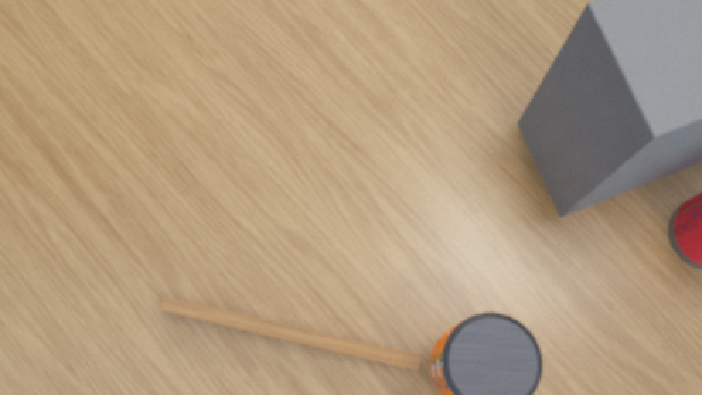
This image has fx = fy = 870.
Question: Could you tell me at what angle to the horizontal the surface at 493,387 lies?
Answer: 0 deg

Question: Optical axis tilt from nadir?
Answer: 12 deg

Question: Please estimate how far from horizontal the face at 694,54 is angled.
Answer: 0 deg

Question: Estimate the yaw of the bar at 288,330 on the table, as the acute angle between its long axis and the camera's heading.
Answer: 73 deg

